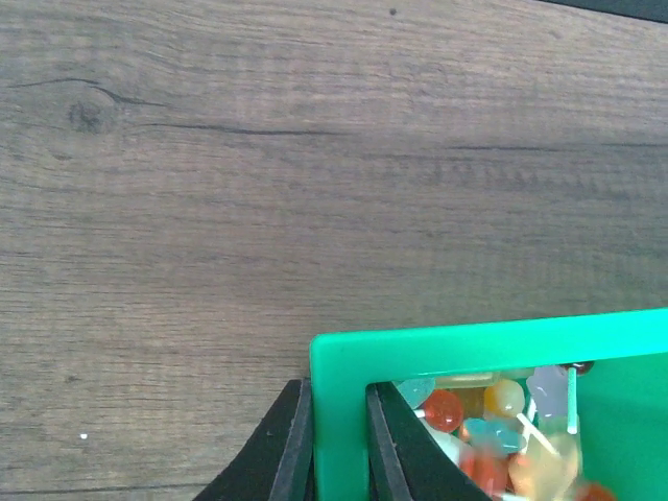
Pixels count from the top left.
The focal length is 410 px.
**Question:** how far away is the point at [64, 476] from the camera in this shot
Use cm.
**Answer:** 13.7 centimeters

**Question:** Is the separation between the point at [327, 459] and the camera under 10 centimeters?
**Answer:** Yes

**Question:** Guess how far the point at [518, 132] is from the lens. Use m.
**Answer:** 0.187 meters

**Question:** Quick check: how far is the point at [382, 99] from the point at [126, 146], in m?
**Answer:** 0.107 meters

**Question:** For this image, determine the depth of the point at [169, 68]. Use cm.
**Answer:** 16.7 centimeters

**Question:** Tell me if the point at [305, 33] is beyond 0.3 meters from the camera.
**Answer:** No

